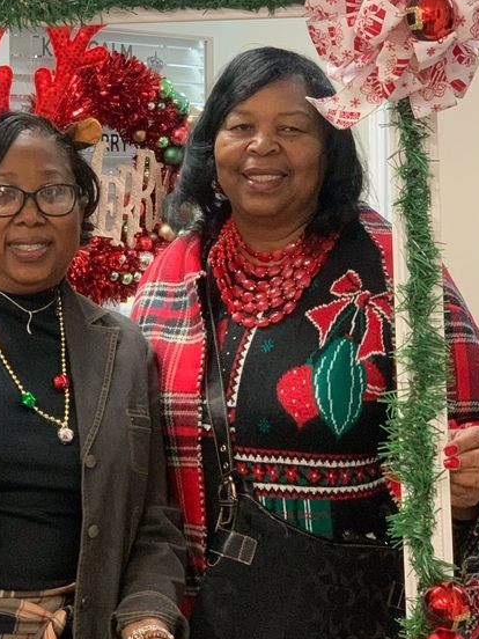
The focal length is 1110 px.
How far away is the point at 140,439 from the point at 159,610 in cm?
18

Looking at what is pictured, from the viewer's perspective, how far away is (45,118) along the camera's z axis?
120 centimetres

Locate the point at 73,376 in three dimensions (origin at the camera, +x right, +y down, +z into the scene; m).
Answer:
(-0.18, 0.06, 1.18)

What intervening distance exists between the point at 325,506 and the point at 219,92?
0.50 metres

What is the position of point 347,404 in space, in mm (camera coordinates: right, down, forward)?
(123, 97, 1292)

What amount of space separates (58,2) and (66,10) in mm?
12

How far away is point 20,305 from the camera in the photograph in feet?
3.90

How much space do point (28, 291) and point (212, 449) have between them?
277 mm

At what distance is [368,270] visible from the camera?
1.32 m

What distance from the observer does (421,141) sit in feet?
4.06

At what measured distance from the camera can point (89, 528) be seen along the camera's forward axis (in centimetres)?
117

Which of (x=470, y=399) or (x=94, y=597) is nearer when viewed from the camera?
(x=94, y=597)

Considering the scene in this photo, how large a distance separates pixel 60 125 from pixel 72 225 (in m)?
0.12

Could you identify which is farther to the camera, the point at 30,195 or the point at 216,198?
the point at 216,198

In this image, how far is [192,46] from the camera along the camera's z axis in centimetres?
127

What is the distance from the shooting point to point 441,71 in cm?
120

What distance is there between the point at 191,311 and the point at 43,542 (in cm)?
32

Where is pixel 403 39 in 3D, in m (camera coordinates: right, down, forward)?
(0.18, -0.30, 1.18)

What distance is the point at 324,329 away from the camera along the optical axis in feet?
4.23

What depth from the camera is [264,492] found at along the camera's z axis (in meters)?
1.27
